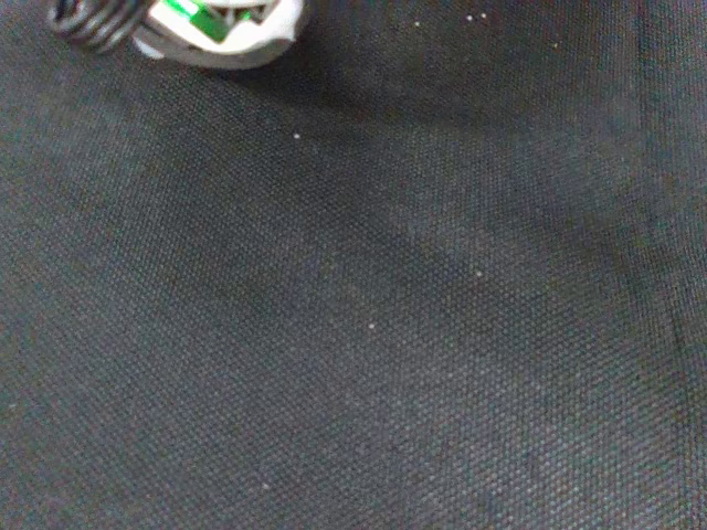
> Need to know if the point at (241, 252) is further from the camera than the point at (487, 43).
no
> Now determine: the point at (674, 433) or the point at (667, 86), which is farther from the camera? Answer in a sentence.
The point at (667, 86) is the more distant one.
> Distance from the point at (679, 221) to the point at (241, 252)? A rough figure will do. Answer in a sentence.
I get 3 in.
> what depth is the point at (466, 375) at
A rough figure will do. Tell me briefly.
Maybe 4 in.
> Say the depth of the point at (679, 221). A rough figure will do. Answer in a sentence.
The depth is 4 in.
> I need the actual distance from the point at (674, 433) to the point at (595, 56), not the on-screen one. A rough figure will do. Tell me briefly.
Roughly 3 in.
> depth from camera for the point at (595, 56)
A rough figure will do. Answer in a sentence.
It's about 5 in away.
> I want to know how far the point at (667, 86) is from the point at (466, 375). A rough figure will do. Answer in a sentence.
That's roughly 3 in.
